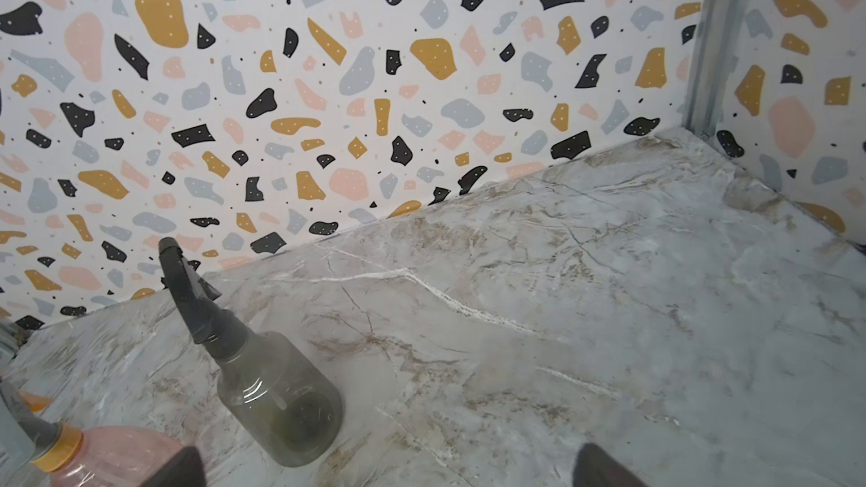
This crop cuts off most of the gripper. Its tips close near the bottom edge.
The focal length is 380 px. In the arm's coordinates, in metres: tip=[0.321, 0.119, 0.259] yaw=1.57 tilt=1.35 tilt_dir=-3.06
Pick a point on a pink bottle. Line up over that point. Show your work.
Pink bottle: pixel (98, 464)
Going straight down, the gripper lands: below the image
Gap right in the image ≈ -0.299 m
Gap up in the image ≈ 0.089 m
Image right, in the arm's axes = (cos(yaw), sin(yaw)) = (cos(1.57), sin(1.57)) = (0.001, 1.000)
Image up, in the arm's axes = (-sin(yaw), cos(yaw)) = (-1.000, 0.001)
Move = gap right · image right + gap up · image up = -0.299 · (0.001, 1.000) + 0.089 · (-1.000, 0.001) = (-0.089, -0.299) m
Target = tip + move = (0.321, 0.119) + (-0.089, -0.299) = (0.232, -0.180) m
Distance to move = √((-0.089)² + (-0.299)²) = 0.312 m
Lined up to begin with (within 0.02 m)? 0.312 ≥ 0.02, so no
